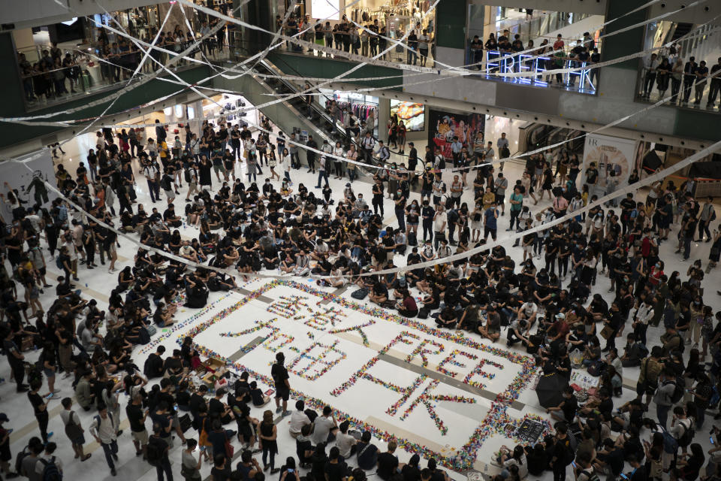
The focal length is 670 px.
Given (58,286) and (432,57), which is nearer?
(58,286)

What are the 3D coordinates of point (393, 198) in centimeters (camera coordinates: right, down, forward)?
(100, -130, 2059)

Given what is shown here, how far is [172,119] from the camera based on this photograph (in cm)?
2794

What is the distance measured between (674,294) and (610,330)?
1484mm

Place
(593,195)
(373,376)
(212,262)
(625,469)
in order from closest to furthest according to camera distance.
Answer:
(625,469)
(373,376)
(212,262)
(593,195)

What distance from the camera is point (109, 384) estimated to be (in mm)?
10883

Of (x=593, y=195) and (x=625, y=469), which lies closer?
(x=625, y=469)

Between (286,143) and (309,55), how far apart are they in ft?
11.3

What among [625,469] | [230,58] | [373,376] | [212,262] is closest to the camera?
[625,469]

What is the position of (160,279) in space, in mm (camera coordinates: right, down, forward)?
(-4404, 851, 14750)

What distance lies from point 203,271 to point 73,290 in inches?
125

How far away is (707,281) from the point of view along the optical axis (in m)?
15.1

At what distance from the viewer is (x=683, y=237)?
15.8 meters

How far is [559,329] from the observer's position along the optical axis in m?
12.4

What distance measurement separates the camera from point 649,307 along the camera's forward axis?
42.2ft

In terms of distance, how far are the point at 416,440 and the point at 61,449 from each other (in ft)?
18.7

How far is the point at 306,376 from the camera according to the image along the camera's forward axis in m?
12.5

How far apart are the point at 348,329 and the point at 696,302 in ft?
22.0

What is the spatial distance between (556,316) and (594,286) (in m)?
2.87

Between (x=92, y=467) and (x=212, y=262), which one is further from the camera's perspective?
(x=212, y=262)

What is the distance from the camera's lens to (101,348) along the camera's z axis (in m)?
12.6

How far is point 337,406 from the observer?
38.3ft

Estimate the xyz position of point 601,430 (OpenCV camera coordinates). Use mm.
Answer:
(3593, 2831, 10008)
